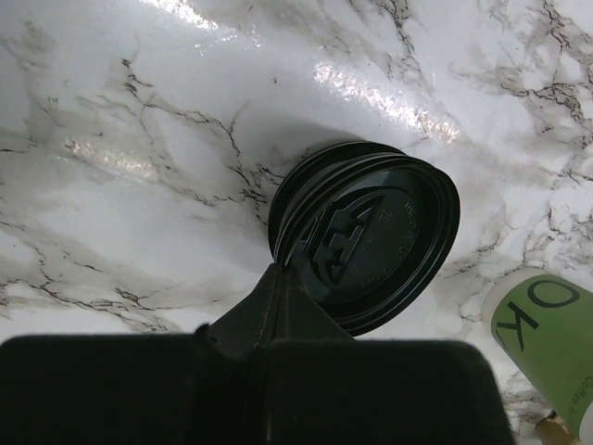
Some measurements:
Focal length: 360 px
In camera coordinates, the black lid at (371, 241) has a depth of 18 centimeters.
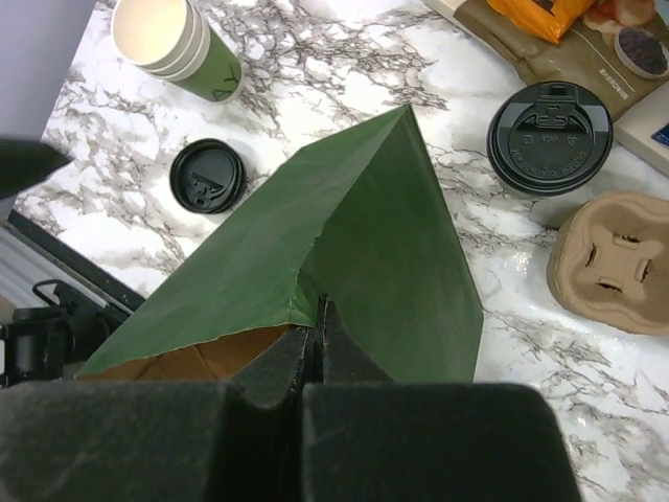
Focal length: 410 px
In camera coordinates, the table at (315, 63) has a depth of 50 centimeters.
